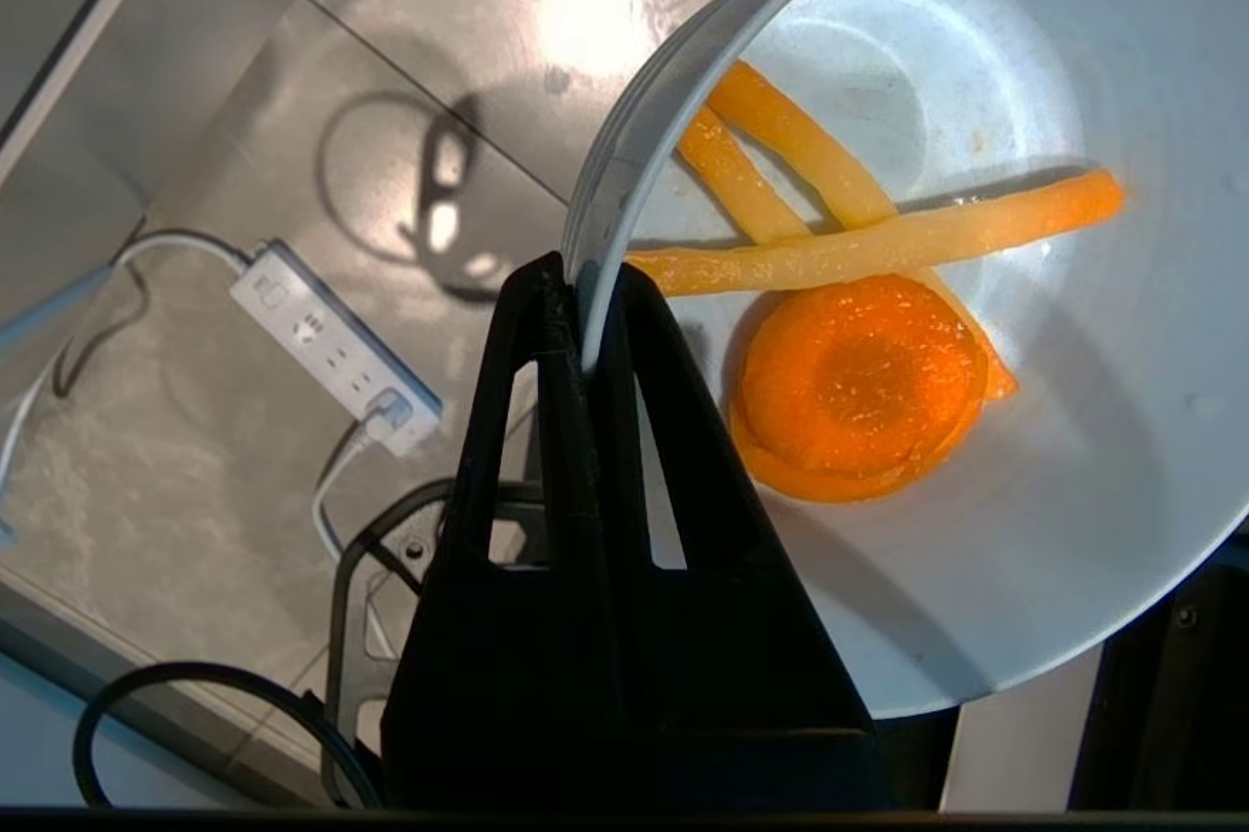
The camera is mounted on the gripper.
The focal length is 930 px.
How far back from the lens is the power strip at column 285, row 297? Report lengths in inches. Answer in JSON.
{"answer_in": 30.9}
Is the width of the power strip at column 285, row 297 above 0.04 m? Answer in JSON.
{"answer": true}
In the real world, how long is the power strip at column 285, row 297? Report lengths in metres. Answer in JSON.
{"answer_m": 0.212}
